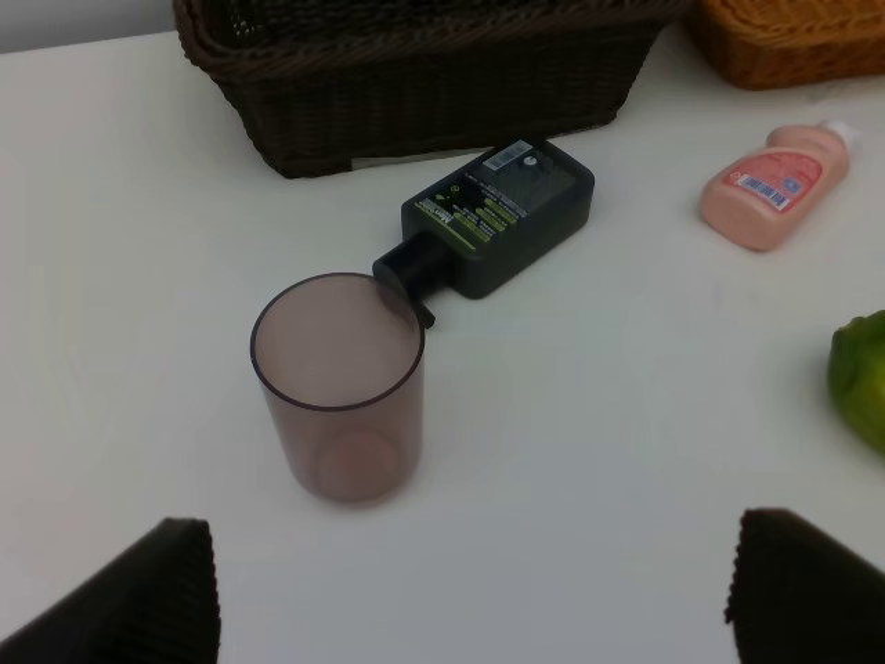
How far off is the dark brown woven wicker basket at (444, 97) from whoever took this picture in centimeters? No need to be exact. 50
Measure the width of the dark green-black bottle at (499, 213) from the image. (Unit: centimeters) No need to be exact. 7
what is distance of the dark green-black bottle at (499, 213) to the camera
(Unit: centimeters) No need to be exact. 46
